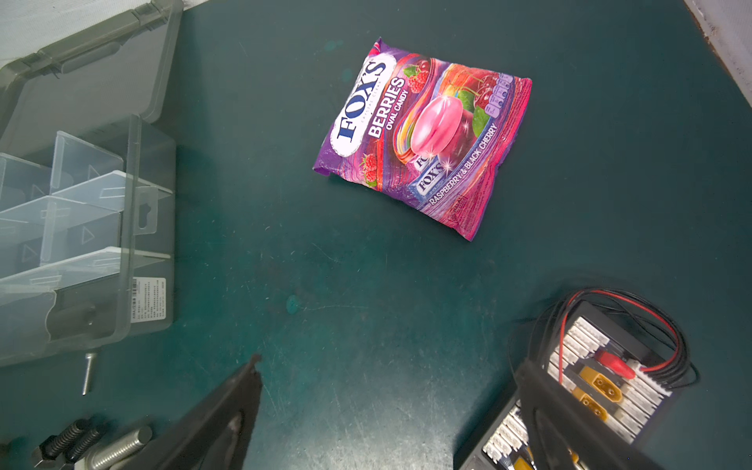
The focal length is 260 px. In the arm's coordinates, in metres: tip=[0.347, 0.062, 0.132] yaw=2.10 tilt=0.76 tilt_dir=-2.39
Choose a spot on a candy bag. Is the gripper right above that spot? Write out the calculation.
Candy bag: at (423, 134)
Going straight down, the gripper lands at: (417, 338)
Error right in the image: about 0.014 m
Error up in the image: about 0.146 m
Image right, in the arm's axes = (cos(yaw), sin(yaw)) = (cos(2.10), sin(2.10)) = (-0.505, 0.863)
Image up, in the arm's axes = (-sin(yaw), cos(yaw)) = (-0.863, -0.505)
Move = error right * image right + error up * image up = 0.014 * (-0.505, 0.863) + 0.146 * (-0.863, -0.505) = (-0.133, -0.062) m
Goal = tip + move = (0.347, 0.062) + (-0.133, -0.062) = (0.214, 0.000) m
Length of the move = sqrt((-0.133)^2 + (-0.062)^2) = 0.147 m
Lined up (within 0.02 m)? 0.147 >= 0.02, so no
